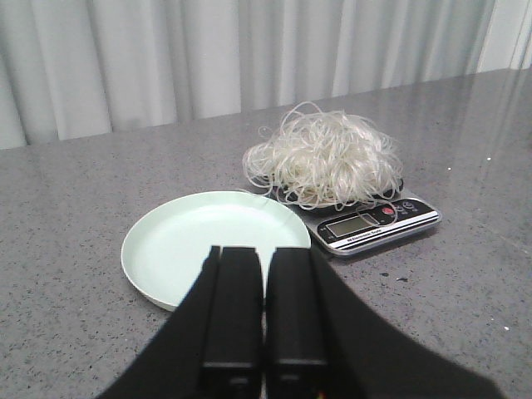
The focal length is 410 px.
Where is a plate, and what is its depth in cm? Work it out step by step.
Location: (167, 245)
Edges: (122, 265), (304, 225)
Size in pixels = sqrt((304 - 122)**2 + (265 - 225)**2) = 186 px
Physical size ~ 18.3 cm
Depth = focal length * physical size / size in pixels = 410 * 18.3 / 186 = 40.3 cm
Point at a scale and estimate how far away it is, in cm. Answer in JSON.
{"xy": [347, 232], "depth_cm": 41.8}
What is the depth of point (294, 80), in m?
0.828
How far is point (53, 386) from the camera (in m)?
0.292
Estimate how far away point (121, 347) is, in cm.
32.2
